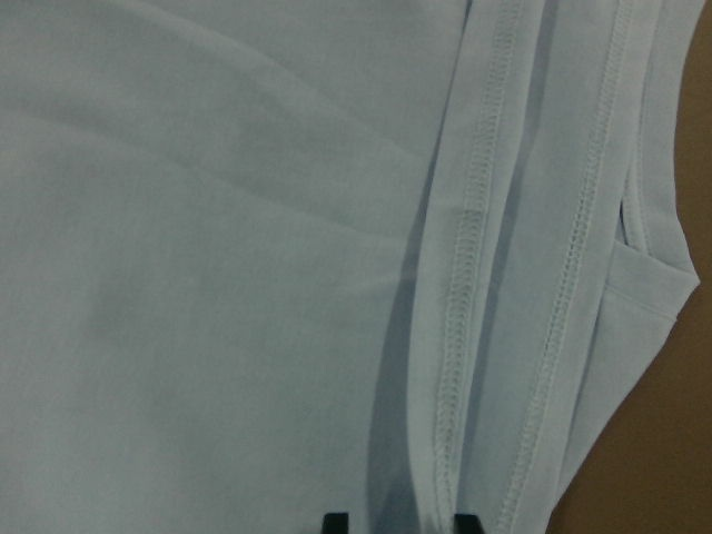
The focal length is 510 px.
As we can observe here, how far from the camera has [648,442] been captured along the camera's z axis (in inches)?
7.34

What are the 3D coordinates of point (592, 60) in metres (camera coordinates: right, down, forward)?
(0.095, -0.082, 0.207)

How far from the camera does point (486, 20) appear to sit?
20.5cm

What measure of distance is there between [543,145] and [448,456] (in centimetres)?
12.0

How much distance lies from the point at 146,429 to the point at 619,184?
7.60 inches

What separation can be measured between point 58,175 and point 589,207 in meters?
0.193

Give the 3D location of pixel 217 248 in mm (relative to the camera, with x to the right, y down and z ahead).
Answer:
(-49, -6, 182)

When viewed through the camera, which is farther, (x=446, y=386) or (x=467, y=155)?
(x=467, y=155)

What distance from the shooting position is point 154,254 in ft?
0.588

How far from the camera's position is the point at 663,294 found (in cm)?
19.2

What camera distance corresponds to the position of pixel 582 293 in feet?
0.621

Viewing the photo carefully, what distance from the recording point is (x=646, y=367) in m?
0.189

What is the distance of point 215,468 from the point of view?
0.555ft

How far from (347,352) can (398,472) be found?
44 mm

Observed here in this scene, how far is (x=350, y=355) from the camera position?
0.180 metres

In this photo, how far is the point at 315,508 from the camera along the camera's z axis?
0.170 m

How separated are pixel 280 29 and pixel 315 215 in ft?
0.244

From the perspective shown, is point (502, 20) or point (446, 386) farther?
point (502, 20)

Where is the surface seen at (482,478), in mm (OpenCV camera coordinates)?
(43, 73, 176)

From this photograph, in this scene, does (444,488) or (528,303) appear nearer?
(444,488)

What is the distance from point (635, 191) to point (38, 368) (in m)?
0.226
